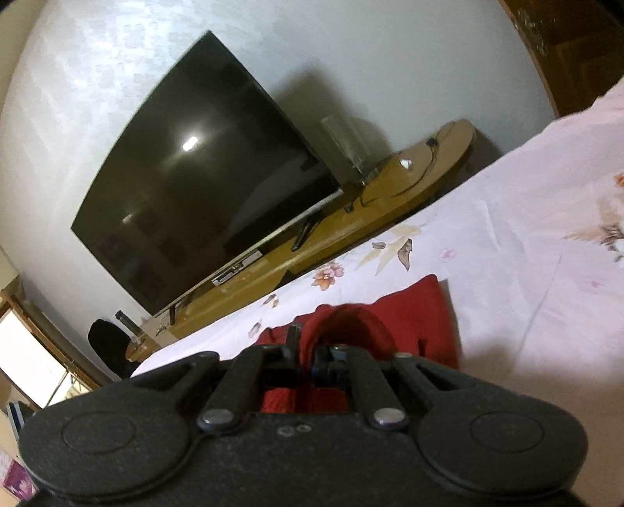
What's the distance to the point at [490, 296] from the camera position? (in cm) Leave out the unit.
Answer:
23.9
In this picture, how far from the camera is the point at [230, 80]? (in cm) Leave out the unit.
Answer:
69.8
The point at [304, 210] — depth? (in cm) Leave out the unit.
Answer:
92.3
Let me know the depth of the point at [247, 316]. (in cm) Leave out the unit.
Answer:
56.4
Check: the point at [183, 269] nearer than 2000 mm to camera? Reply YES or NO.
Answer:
YES
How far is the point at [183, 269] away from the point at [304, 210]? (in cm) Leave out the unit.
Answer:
57.5
